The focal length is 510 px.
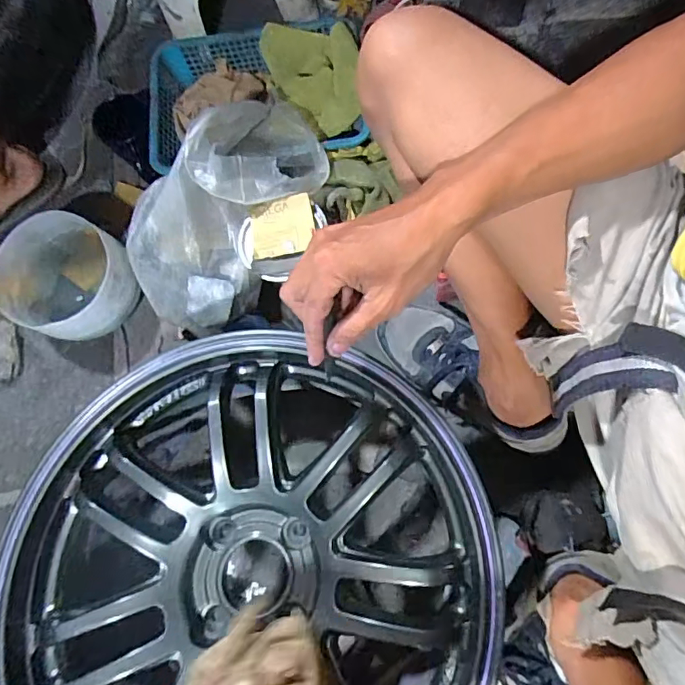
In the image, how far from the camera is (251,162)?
57.6cm

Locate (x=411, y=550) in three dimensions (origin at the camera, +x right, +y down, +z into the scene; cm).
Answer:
(8.8, 24.1, 64.3)

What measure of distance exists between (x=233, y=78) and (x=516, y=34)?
44.3cm

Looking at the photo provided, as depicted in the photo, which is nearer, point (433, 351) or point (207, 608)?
point (207, 608)

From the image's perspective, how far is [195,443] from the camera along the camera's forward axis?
0.704 metres

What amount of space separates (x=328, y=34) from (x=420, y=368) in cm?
50.5

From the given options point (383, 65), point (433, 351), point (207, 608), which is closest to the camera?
point (383, 65)

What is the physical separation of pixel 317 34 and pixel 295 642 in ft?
2.344

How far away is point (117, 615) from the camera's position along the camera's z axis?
0.494 meters

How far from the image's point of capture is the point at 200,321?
661mm

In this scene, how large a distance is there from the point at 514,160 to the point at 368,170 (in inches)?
15.17

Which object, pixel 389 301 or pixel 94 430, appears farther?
pixel 94 430

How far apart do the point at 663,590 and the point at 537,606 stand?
19.6 cm

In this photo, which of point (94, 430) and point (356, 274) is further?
point (94, 430)

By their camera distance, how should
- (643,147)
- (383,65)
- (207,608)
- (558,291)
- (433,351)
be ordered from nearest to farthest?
(643,147) → (383,65) → (558,291) → (207,608) → (433,351)

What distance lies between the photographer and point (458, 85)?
35.9 centimetres

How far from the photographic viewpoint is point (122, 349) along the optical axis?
2.452 feet

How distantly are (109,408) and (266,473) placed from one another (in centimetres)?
16.0

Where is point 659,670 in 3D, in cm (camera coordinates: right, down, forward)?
(22.6, 22.8, 36.9)

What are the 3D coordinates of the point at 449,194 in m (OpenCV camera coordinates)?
(0.073, -0.101, 0.327)

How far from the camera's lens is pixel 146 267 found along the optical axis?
65.2 cm

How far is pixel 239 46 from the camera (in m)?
0.718

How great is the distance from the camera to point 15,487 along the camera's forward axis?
2.375 ft
